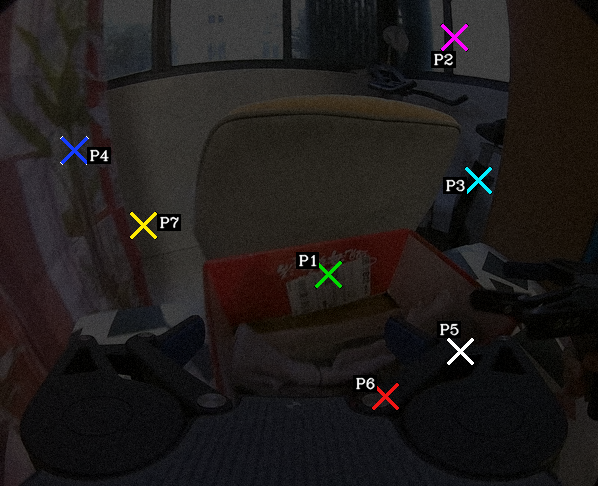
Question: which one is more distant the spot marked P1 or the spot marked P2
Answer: spot marked P2

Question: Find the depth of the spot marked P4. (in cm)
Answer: 40.0

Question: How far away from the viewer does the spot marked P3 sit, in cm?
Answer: 91.8

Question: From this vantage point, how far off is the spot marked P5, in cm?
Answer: 8.0

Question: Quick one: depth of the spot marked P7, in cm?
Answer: 145.1

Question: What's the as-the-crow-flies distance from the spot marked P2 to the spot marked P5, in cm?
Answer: 184.0

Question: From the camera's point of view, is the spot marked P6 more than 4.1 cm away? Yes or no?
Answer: Yes

